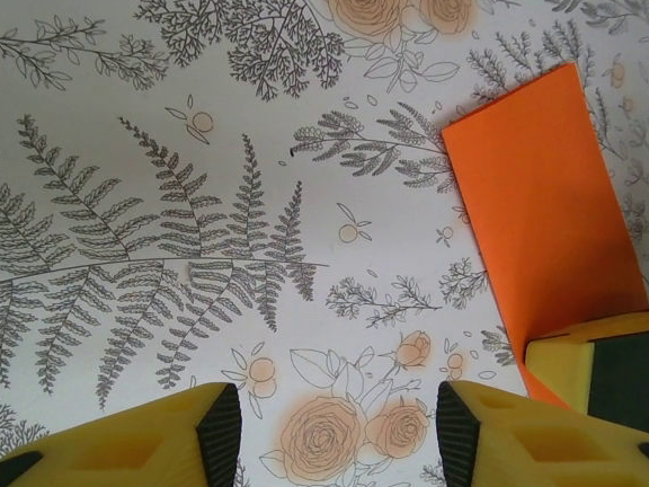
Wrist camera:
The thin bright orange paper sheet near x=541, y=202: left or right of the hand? right
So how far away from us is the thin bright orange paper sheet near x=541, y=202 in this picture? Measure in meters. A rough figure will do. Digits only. 0.23
